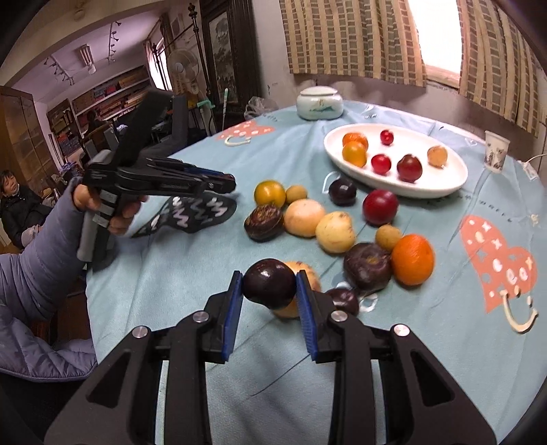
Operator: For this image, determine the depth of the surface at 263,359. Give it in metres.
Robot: 0.132 metres.
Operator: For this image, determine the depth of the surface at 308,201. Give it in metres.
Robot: 0.219 metres.
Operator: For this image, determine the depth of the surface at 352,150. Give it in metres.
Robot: 0.279 metres.
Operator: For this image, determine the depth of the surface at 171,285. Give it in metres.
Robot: 0.191 metres.
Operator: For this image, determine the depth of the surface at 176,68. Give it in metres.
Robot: 1.565 metres.
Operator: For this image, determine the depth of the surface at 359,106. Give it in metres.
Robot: 0.607 metres.
